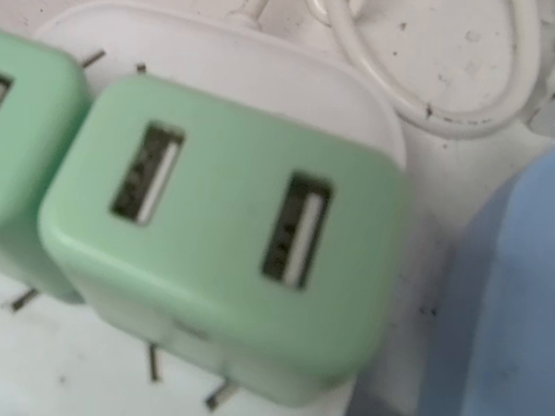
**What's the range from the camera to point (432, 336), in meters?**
0.133 m

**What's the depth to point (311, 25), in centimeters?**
16.4 cm

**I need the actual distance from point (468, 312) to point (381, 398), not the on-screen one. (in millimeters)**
30 mm

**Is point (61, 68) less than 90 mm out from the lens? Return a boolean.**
true

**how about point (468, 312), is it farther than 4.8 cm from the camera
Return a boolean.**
true

